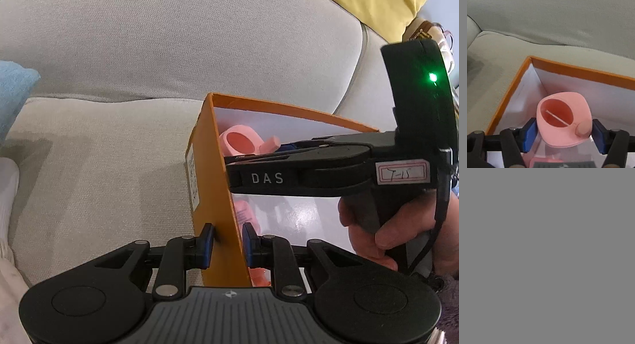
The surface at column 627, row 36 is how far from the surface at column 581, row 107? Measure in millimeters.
147
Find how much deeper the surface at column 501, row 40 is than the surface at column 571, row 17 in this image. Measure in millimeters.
134
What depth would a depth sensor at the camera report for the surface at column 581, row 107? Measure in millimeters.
133
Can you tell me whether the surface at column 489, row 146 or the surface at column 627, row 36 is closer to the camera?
surface at column 489, row 146
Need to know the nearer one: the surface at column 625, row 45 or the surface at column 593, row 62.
surface at column 625, row 45
